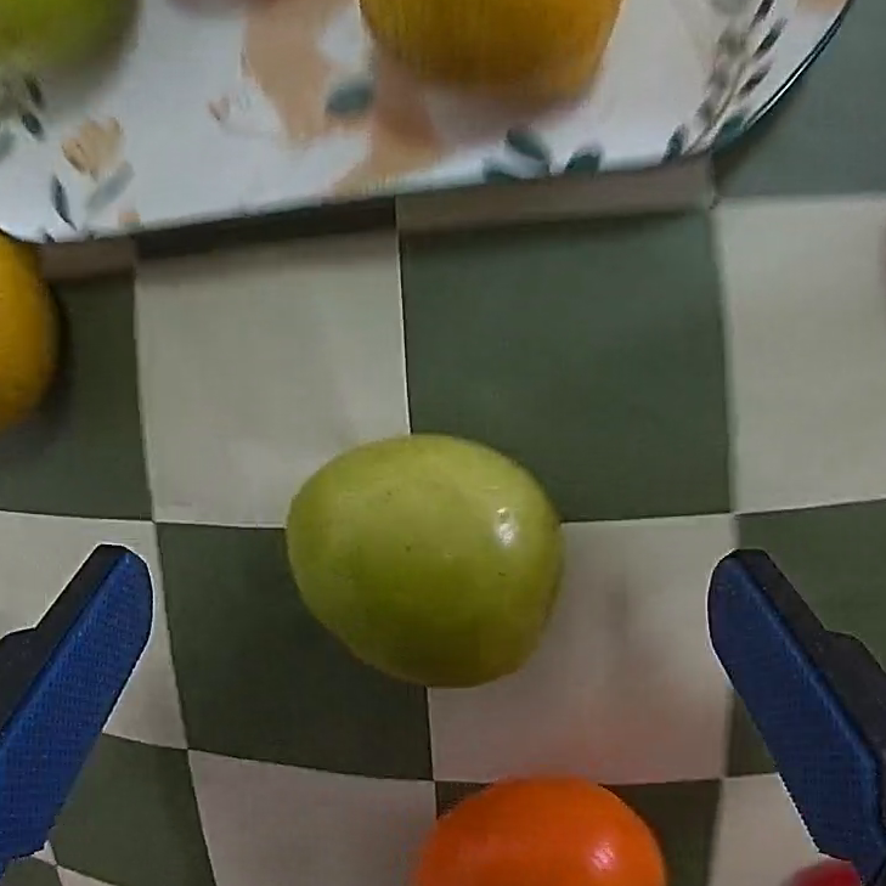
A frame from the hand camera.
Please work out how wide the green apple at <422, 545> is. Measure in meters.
0.059 m.

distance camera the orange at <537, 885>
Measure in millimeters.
135 mm.

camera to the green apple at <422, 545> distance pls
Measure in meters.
0.141 m.

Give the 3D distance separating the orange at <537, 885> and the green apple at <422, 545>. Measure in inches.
3.4 in.

